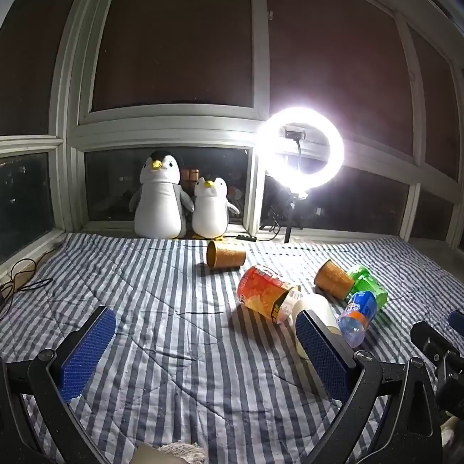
<question>To move the view from the cup over to the green bottle located at column 366, row 282, should the camera pan left or right?</question>
<answer>right</answer>
<question>If the green bottle located at column 366, row 282 were moved slightly rightward in the frame, would it get farther from the cup in the image?</question>
<answer>yes</answer>
